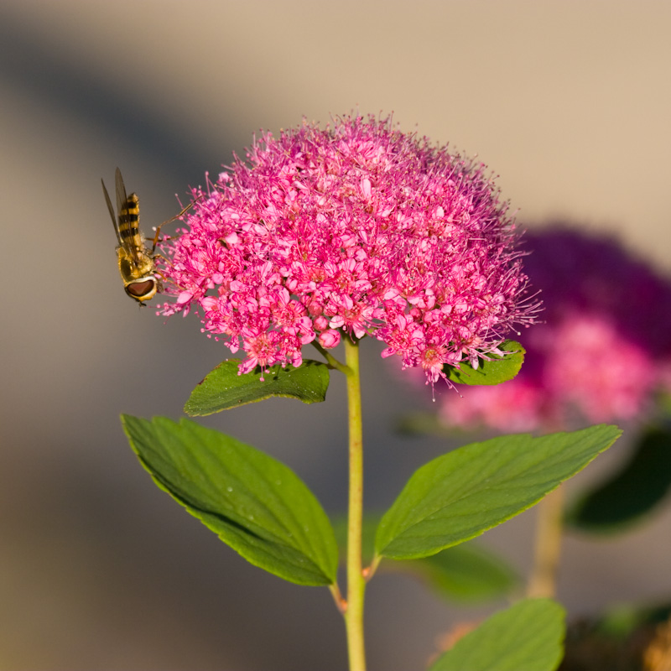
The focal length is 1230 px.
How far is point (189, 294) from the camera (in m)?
0.102
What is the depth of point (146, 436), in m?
0.101
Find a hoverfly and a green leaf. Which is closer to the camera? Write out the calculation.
Hoverfly: at (134, 245), depth ≈ 12.5 cm
Green leaf: at (482, 488), depth ≈ 9.8 cm
Depths: 9.8 < 12.5
Answer: green leaf
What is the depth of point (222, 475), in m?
0.101
